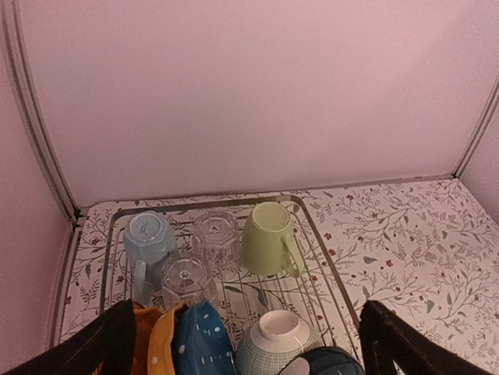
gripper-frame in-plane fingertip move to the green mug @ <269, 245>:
right by 0.030 m, down by 0.147 m
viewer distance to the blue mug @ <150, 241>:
0.317 m
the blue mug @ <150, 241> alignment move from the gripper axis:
left by 0.124 m, down by 0.115 m
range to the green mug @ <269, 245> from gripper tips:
0.273 m
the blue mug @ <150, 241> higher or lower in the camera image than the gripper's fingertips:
higher
